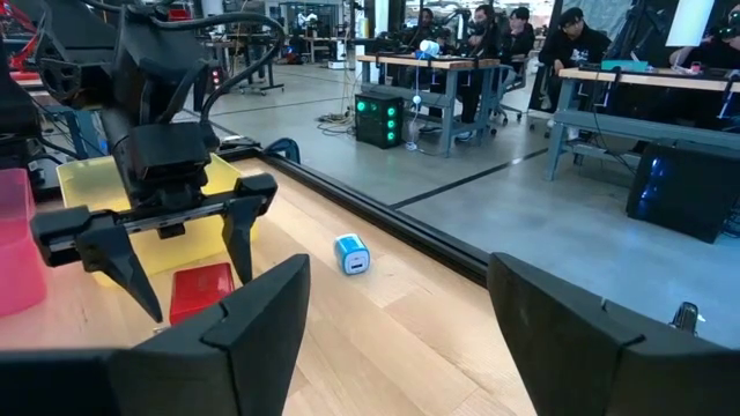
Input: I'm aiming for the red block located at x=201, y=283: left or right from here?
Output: left
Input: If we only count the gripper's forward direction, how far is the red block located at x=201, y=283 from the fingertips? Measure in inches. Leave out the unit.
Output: 5.7
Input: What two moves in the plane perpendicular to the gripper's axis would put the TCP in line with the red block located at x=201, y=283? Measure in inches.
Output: 5.3 left / 3.8 down
